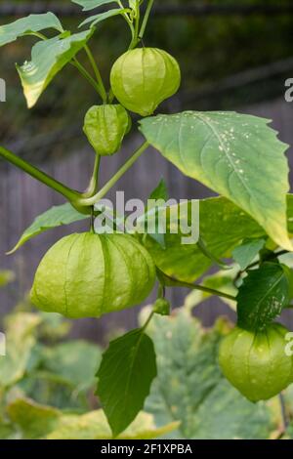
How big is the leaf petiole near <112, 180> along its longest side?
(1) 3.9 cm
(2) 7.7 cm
1
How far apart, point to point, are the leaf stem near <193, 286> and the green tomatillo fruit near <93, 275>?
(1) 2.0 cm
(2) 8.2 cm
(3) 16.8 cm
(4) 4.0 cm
2
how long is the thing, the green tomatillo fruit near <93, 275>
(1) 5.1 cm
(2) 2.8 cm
1
